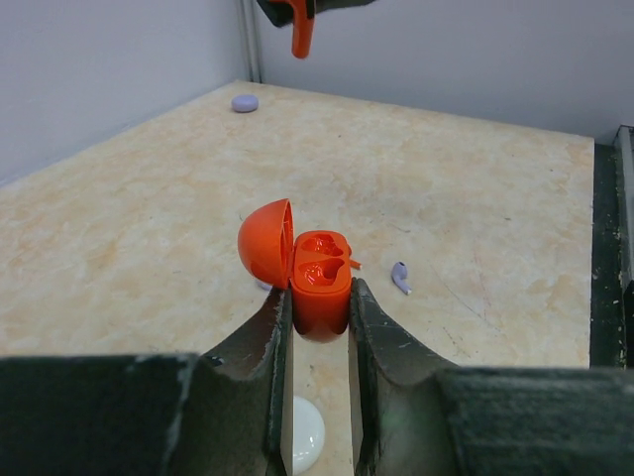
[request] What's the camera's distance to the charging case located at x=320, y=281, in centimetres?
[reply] In this image, the depth of the charging case located at x=320, y=281 is roughly 12.9 centimetres.
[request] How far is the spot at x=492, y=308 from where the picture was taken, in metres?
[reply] The depth of the spot at x=492, y=308 is 0.338 metres.
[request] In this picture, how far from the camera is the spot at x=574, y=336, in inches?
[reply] Along the camera's viewing axis, the spot at x=574, y=336 is 12.3 inches out.
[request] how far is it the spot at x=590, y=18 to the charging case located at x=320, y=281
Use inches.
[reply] The Euclidean distance from the spot at x=590, y=18 to the charging case located at x=320, y=281 measures 26.4 inches.
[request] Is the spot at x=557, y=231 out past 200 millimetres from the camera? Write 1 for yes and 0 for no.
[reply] 1
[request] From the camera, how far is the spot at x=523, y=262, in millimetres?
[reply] The camera sees the spot at x=523, y=262 at a depth of 383 millimetres.
